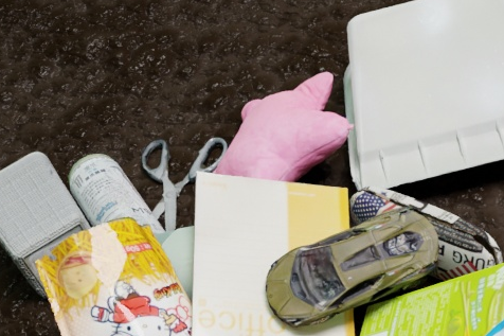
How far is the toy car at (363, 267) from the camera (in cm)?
84.2
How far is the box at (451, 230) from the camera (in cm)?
89.9
